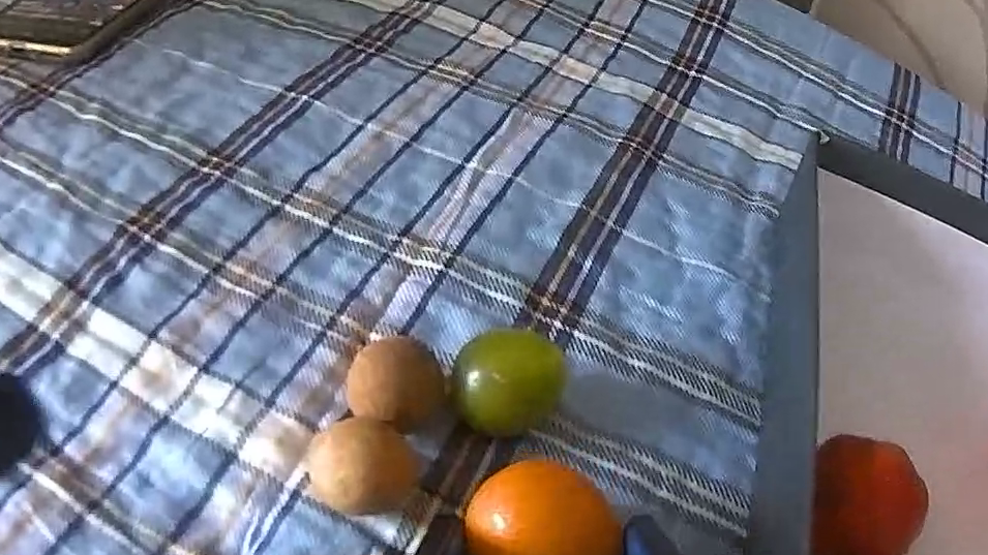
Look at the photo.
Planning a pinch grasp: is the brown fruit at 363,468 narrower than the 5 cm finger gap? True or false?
true
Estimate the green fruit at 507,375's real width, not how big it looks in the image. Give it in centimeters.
About 2.6 cm.
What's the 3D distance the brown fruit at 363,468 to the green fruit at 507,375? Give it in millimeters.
Estimated: 40 mm.
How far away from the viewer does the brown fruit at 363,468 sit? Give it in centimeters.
16.1 cm or so.
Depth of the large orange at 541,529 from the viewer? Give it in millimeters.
130 mm or so.
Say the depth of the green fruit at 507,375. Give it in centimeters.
Somewhere near 17.9 cm.
